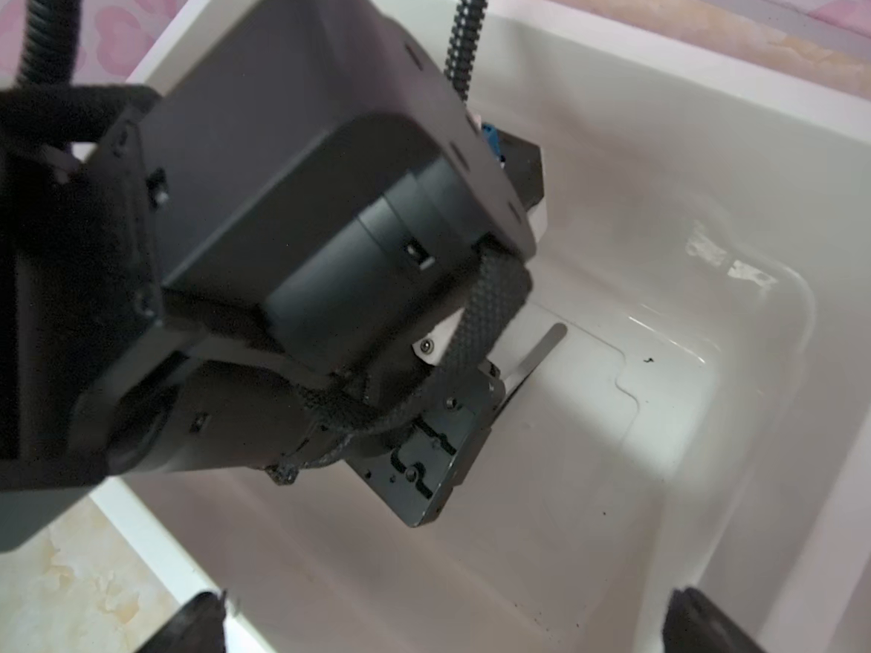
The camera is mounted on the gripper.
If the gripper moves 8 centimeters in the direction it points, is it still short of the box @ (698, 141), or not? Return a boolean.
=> True
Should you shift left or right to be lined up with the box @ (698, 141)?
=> Right
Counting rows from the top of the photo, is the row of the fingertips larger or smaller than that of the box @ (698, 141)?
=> Larger
